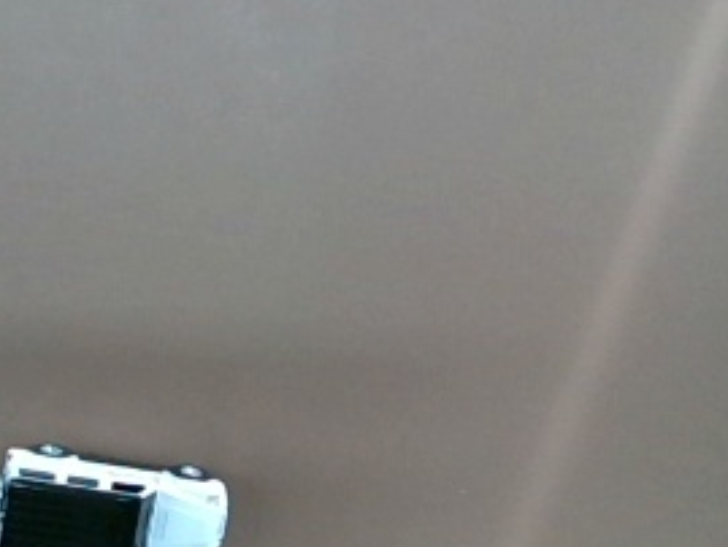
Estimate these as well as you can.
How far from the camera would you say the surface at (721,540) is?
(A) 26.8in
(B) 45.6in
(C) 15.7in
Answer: A
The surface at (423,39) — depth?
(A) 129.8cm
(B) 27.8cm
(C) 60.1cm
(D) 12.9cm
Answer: C
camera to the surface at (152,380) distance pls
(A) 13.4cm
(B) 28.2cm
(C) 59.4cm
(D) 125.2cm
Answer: C
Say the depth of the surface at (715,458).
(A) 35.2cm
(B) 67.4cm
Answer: B
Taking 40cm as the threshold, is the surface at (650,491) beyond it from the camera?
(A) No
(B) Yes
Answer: B
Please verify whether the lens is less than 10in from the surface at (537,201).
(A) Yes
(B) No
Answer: B
